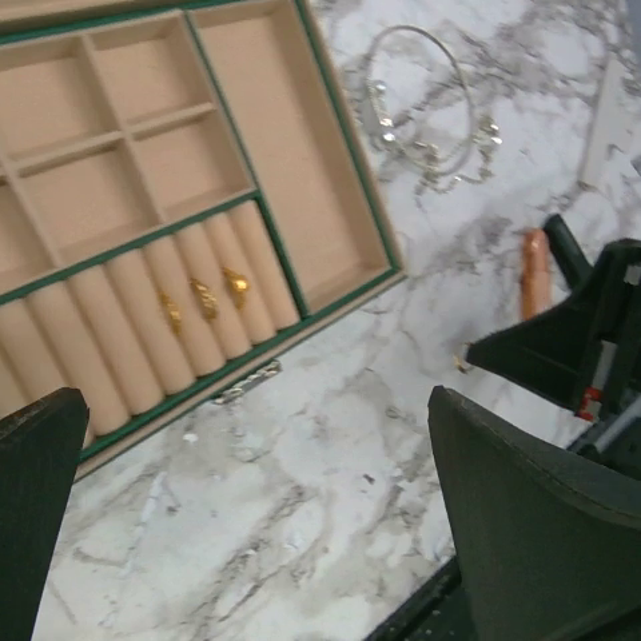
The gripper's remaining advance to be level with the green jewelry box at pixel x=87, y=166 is 12.7 cm.
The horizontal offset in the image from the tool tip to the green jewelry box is 7.4 cm to the left.
